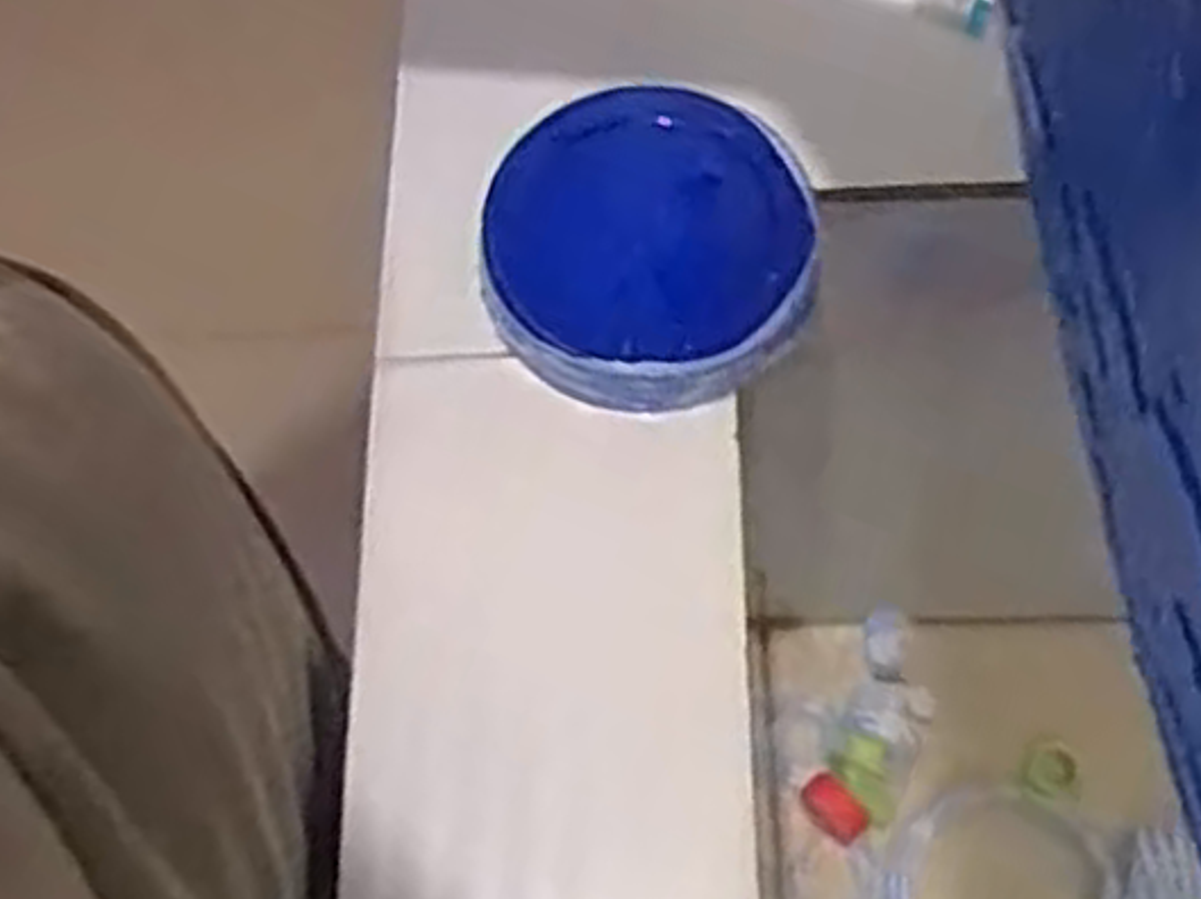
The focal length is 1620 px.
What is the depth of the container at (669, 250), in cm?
58.7
